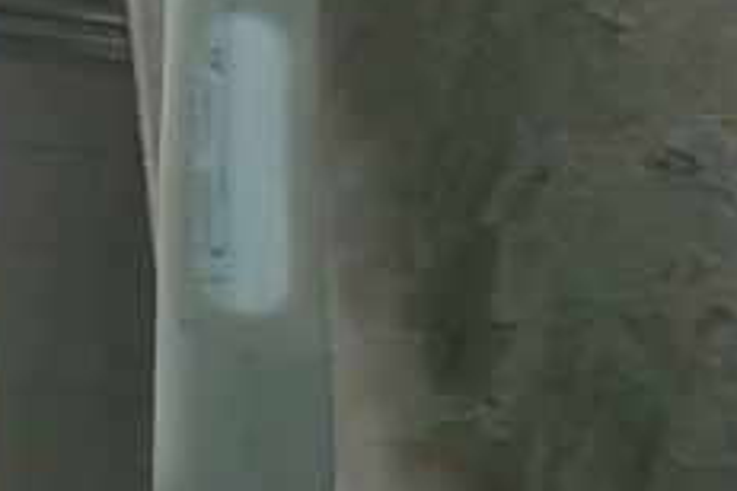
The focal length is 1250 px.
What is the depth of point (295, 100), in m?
0.083
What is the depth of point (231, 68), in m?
0.083
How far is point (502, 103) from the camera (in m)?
0.139
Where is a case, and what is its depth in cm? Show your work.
Location: (237, 148)
Edge pixels: (162, 139), (322, 138)
Apparent size = √((322 - 162)² + (139 - 138)²) = 160 px
Actual size ≈ 1.0 cm
Depth = focal length · actual size / apparent size = 1250 · 1.0 / 160 = 7.8 cm
